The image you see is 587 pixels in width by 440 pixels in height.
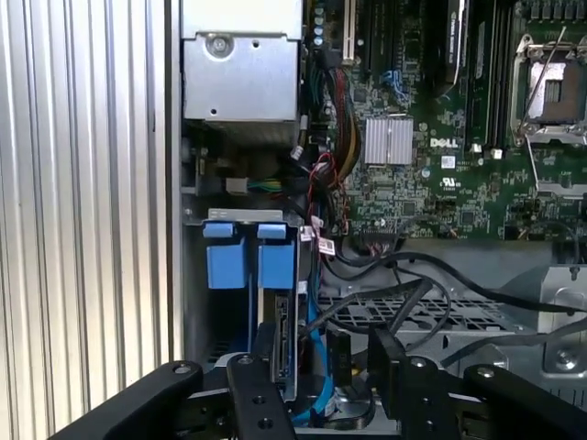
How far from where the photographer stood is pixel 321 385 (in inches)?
9.42

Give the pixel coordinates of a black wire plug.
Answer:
[337,352]

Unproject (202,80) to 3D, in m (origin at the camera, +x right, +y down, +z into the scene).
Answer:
(-0.050, -0.079, 0.198)

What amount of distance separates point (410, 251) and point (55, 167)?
0.366m

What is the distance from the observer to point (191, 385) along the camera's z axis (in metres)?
0.101

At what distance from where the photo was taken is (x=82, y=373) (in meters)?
0.379

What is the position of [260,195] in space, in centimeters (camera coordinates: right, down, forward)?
(-2.6, -2.4, 29.3)

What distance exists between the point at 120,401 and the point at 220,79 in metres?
0.165

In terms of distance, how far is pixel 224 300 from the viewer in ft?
1.092

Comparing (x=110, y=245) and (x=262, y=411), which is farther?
(x=110, y=245)

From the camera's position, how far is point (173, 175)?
0.651ft

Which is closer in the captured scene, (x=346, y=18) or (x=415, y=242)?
(x=346, y=18)

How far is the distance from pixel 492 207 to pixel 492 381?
29.7 cm

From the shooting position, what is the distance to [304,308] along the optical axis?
271 millimetres

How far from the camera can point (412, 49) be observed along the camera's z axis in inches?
13.27

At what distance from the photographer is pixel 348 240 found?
0.362 meters

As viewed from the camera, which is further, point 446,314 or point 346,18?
point 346,18
